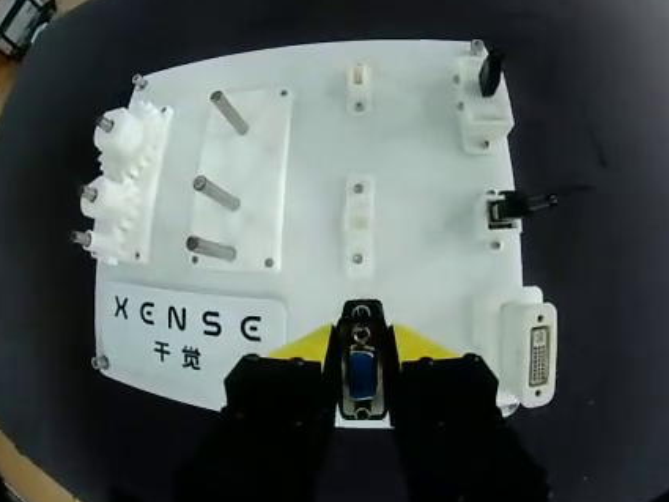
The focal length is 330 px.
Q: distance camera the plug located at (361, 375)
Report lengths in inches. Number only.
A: 3.9
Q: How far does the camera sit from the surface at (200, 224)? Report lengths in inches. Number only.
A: 7.8
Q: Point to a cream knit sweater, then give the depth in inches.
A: not in the image
